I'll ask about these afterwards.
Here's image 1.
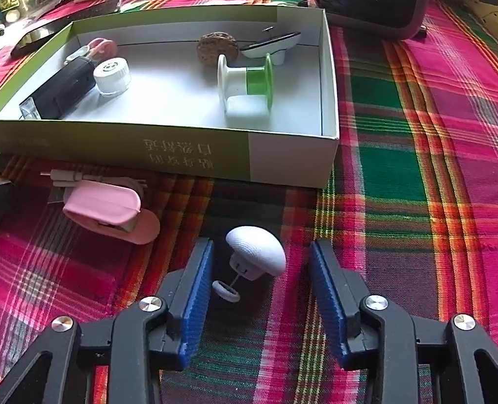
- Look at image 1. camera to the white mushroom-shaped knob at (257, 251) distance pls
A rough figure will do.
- 11 centimeters.
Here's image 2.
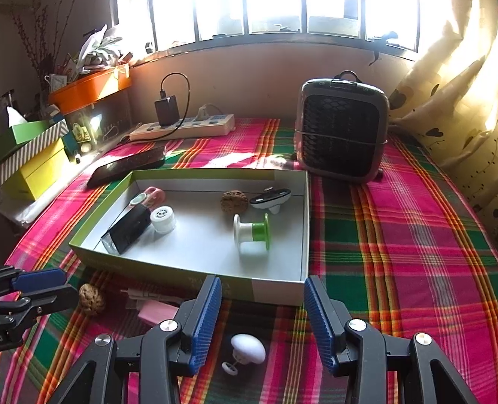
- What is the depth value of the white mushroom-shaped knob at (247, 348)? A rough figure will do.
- 12 centimeters.
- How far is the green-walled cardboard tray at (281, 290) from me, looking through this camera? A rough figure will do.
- 15 centimeters.
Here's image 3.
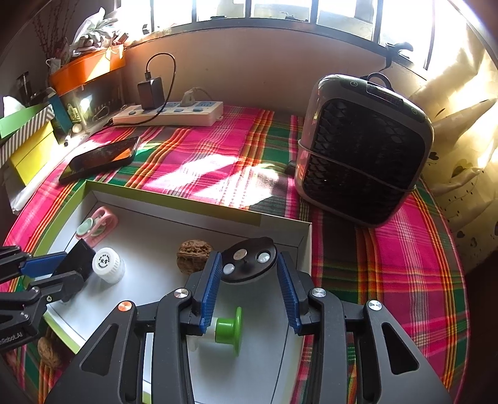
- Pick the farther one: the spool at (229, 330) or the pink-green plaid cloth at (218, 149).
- The pink-green plaid cloth.
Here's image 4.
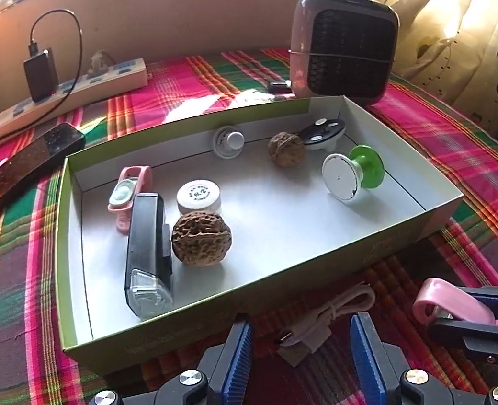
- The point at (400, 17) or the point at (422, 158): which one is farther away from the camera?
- The point at (400, 17).
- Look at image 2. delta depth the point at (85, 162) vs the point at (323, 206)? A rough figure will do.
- 22 centimeters.
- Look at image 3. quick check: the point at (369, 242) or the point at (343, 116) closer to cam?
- The point at (343, 116).
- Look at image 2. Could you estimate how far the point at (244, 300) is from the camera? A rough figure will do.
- 17 centimeters.
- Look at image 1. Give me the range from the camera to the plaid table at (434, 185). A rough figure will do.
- 15 centimeters.
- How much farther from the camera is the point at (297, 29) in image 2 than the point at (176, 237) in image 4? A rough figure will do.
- 29 centimeters.
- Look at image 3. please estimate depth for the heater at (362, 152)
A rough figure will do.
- 13 centimeters.
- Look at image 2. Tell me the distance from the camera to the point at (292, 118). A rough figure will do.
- 54 centimeters.
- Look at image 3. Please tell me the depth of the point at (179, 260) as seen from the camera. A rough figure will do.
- 13 centimeters.
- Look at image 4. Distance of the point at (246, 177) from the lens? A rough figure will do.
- 22 centimeters.
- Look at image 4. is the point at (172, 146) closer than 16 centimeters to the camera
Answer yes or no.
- No.
